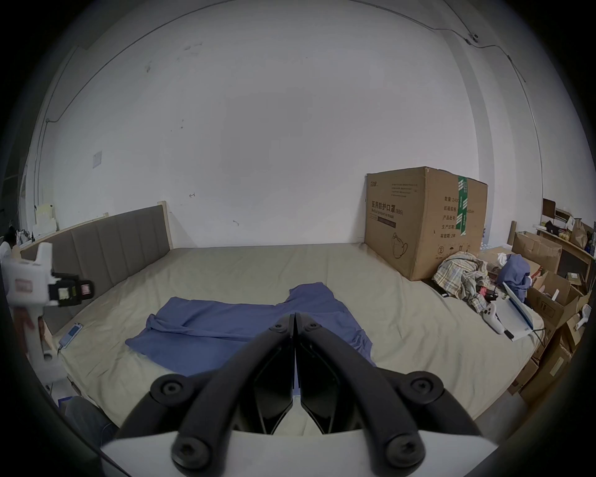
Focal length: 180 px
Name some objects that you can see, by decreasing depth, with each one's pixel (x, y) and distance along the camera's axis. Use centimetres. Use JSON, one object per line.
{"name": "large cardboard box", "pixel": [416, 218], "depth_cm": 64.3}
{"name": "blue cloth", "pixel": [184, 337], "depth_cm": 38.9}

